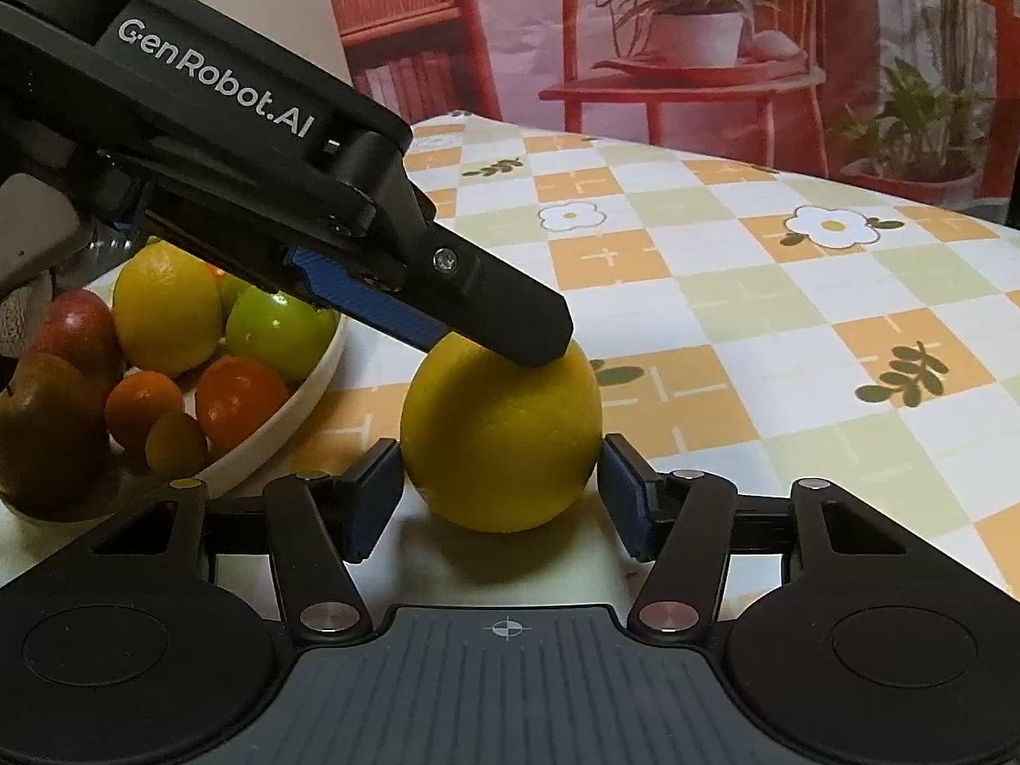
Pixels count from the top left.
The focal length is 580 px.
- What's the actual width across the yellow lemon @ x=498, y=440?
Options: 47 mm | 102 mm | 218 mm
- 47 mm
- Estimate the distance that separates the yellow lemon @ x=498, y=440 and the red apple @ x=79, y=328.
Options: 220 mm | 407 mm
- 220 mm
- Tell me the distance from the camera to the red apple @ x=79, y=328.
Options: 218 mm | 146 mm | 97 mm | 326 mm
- 218 mm
